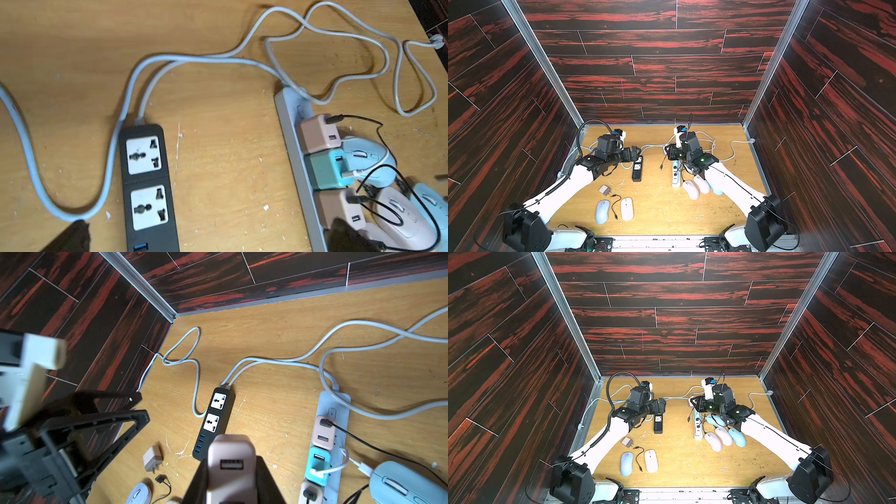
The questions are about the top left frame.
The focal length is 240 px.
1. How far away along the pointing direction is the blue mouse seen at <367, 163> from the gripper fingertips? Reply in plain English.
That'd be 0.202 m.
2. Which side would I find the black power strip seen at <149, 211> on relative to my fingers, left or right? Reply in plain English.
Left for the black power strip seen at <149, 211>.
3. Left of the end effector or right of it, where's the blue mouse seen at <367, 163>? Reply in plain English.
Going by the photo, right.
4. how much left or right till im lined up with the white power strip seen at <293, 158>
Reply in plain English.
Roughly 0.123 m right for the white power strip seen at <293, 158>.
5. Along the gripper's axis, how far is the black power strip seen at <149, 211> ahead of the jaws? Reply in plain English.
0.105 m along the approach axis.
